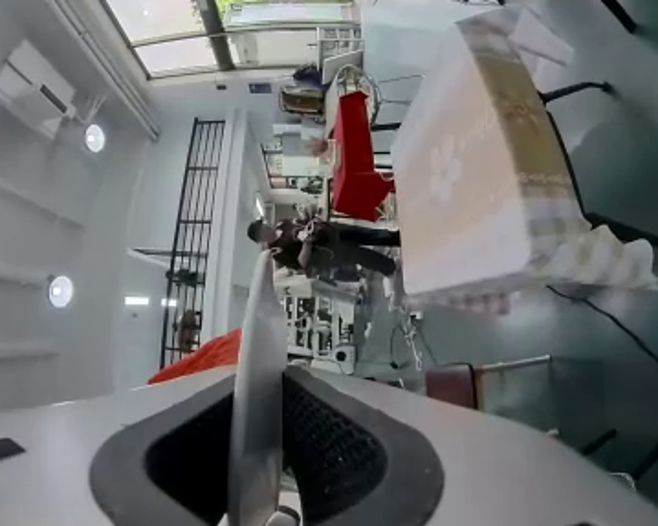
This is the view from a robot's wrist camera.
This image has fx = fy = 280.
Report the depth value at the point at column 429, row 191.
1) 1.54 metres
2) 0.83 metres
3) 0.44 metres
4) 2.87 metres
2
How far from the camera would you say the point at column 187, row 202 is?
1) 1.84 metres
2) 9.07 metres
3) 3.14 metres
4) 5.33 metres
4
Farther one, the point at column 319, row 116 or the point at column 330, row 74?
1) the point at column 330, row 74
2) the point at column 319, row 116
2
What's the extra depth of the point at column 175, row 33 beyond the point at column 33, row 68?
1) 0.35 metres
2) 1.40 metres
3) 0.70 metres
2
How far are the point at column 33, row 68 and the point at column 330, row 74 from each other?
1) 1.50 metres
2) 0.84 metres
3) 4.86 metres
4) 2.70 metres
3
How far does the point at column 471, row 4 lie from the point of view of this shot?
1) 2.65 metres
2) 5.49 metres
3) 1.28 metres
3
